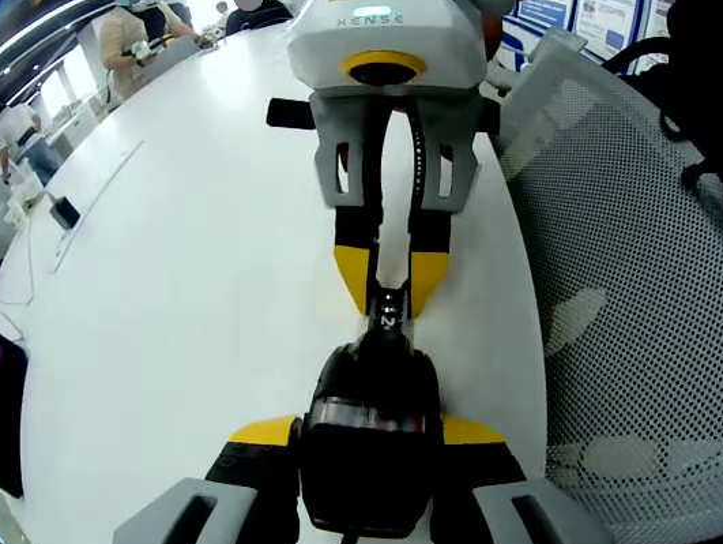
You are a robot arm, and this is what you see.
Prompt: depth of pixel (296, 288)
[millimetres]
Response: 200

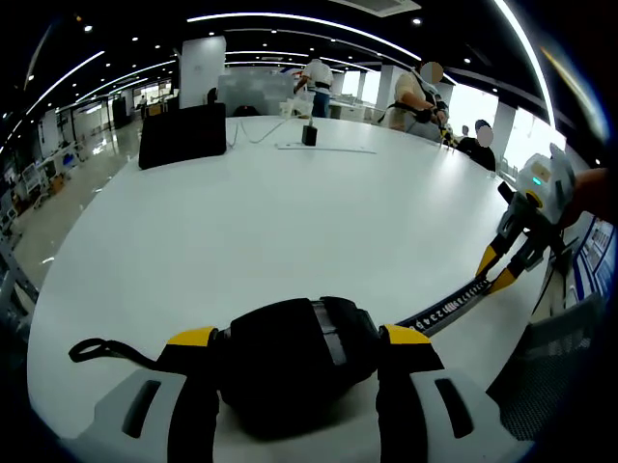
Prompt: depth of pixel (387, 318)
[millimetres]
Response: 167

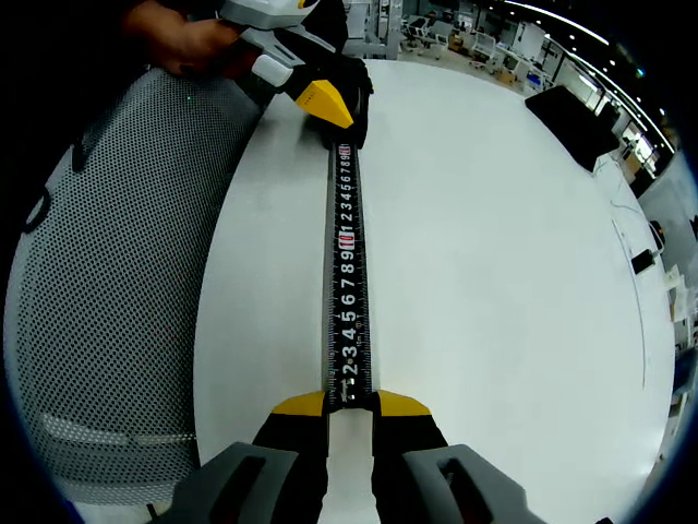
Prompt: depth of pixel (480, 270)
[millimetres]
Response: 153

